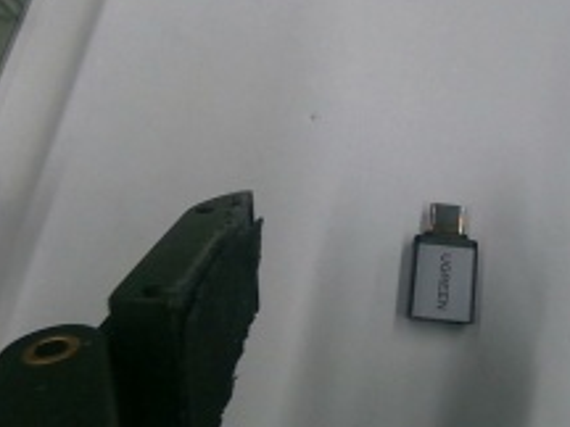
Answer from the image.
- Please report the distance between the lens and point (333, 143). Give it in centimeters. Return JSON.
- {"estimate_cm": 14.1}
- How far off is point (428, 6) from whoever took this picture, in centimeters? Return JSON.
- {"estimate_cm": 14.7}
- What depth would a depth sensor at the camera report for the small silver-and-black USB adapter, in centimeters? Return JSON.
- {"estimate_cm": 12.2}
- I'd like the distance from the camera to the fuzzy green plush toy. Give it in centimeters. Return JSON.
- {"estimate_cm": null}
